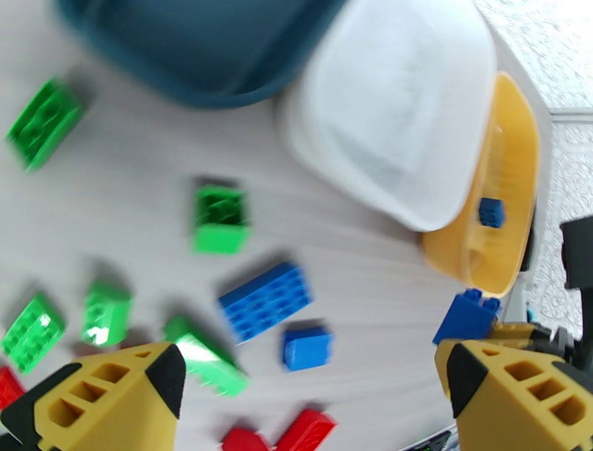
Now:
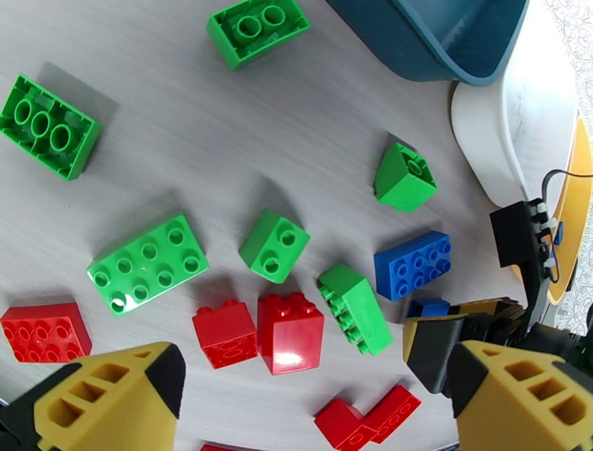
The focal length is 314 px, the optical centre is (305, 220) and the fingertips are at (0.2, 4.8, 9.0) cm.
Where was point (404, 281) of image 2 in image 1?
[247, 324]
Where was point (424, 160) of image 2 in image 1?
[242, 193]
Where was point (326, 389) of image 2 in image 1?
[220, 420]
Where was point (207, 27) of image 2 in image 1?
[5, 146]
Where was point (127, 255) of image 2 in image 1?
[16, 332]
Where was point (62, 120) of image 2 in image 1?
out of view
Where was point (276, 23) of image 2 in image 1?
[53, 116]
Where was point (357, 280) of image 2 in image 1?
[179, 336]
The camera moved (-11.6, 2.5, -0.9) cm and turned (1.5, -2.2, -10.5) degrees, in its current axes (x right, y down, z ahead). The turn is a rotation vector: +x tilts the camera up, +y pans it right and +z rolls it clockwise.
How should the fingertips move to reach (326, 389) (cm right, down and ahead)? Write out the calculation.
In image 1: (220, 420)
Lens distortion: too large to triangulate
Depth: about 23.0 cm
Right of the camera: about 1.8 cm
Down from the camera: about 13.9 cm
Offset = (right, down, depth) - fingertips = (1.8, 13.9, 23.0) - (0.2, 4.8, 9.0) = (1.6, 9.1, 14.0) cm
Between the fingers? no
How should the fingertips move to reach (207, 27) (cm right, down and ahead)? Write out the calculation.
In image 1: (5, 146)
Lens distortion: too large to triangulate
Depth: about 14.0 cm
Right of the camera: about -5.4 cm
Down from the camera: about -10.6 cm
Offset = (right, down, depth) - fingertips = (-5.4, -10.6, 14.0) - (0.2, 4.8, 9.0) = (-5.6, -15.4, 5.0) cm
Between the fingers? no
